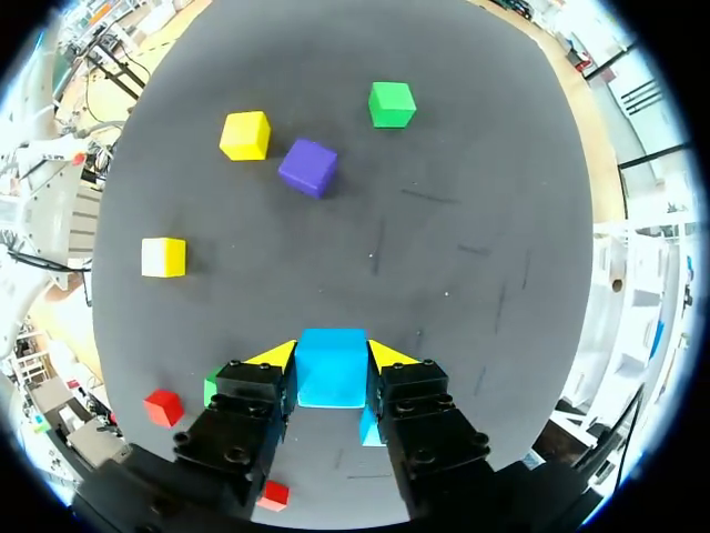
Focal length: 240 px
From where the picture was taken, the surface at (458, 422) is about 2.0 inches away.
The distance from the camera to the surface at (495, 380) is 7.1 inches.
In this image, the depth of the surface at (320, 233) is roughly 6.9 inches.
